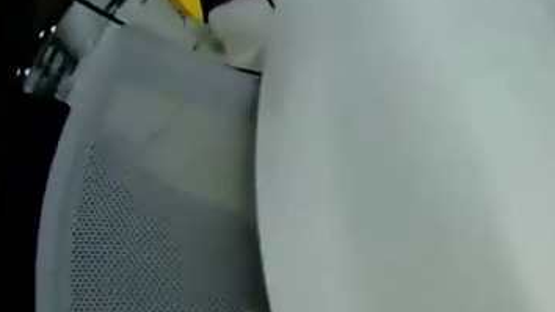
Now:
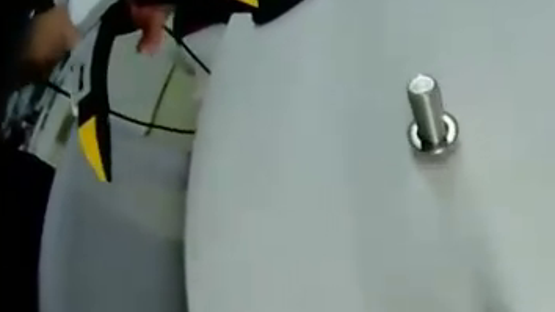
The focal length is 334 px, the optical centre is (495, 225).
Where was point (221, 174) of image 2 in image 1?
[308, 89]
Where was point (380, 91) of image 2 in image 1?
[508, 5]
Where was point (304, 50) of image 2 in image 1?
out of view
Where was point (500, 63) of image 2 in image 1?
out of view
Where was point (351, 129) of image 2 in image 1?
[486, 34]
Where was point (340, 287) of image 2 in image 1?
[509, 188]
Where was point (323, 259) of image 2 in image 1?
[480, 158]
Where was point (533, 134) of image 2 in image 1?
out of view
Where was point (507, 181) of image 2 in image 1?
out of view
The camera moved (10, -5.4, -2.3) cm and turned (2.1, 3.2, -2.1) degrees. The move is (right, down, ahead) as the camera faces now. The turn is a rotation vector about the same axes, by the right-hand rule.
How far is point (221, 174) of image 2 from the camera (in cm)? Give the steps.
Same point in image 1: (308, 89)
Lens distortion: too large to triangulate
Depth by eye ≈ 22.6 cm
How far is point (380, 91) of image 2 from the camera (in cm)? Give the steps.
Same point in image 1: (508, 5)
Lens distortion: too large to triangulate
Depth by eye ≈ 25.2 cm
